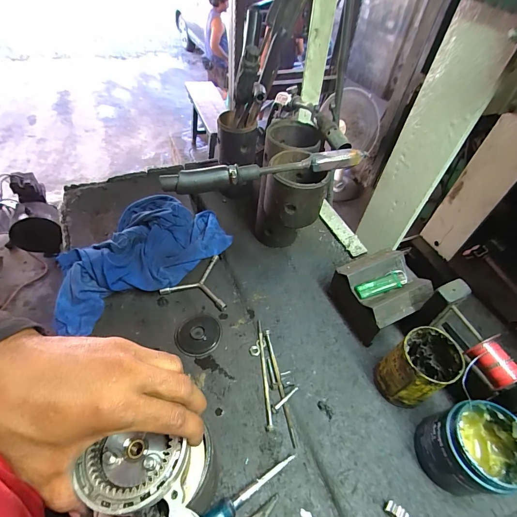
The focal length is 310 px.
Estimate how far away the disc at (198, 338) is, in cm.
51.7
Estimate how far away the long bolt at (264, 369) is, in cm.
47.2
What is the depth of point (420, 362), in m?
0.40
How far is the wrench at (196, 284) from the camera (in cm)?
56.4
